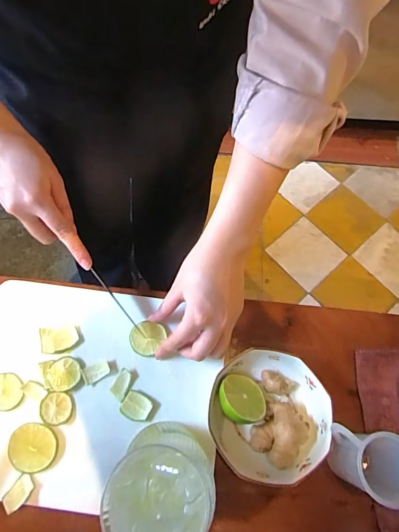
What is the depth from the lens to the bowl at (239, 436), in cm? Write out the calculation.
Edges: (270, 350), (270, 485)
True size across the view ≈ 13.5 cm
Size in pixels = 485 - 350 = 135 px
Focal length ≈ 360 px
Distance = focal length * true size / size in pixels = 360 * 13.5 / 135 = 36.0 cm
